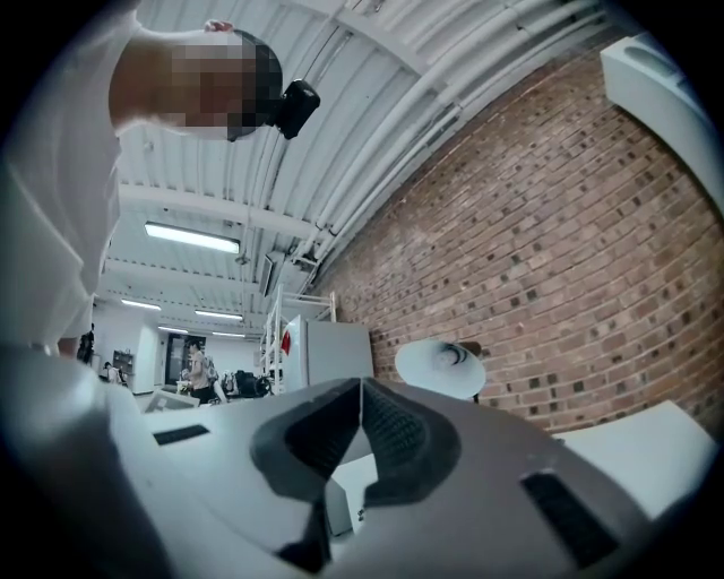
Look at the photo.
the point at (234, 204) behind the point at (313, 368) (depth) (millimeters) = 562
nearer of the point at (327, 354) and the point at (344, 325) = point at (327, 354)
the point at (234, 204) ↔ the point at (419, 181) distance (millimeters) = 1872
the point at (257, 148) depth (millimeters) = 1097
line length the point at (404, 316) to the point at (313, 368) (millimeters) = 660
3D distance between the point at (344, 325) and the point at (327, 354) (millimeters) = 242
